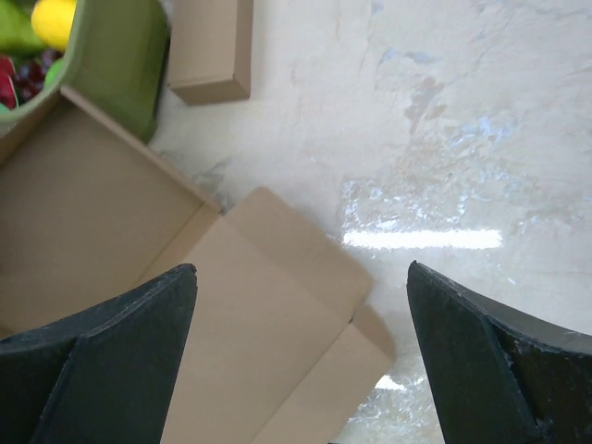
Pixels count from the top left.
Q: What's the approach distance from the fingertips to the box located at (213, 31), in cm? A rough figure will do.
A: Looks like 39 centimetres.
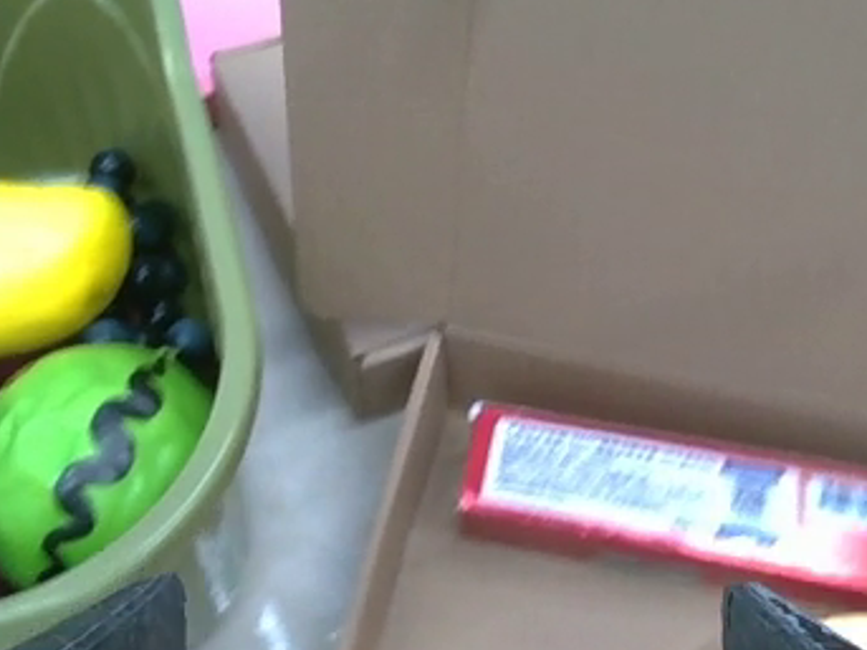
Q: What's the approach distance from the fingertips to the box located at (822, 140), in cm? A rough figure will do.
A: Looks like 19 centimetres.
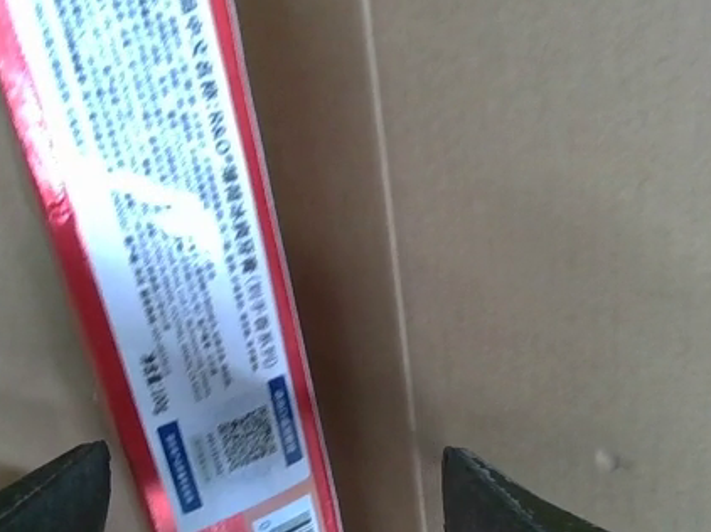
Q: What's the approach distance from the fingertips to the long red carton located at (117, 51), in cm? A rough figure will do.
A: Looks like 4 centimetres.
